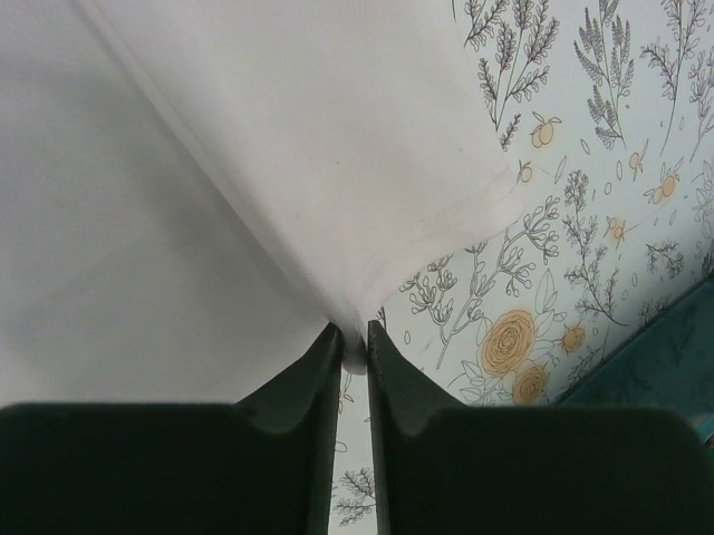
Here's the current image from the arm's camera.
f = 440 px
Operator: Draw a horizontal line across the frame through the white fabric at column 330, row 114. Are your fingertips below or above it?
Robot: Below.
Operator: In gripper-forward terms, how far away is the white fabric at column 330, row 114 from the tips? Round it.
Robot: 0.06 m.
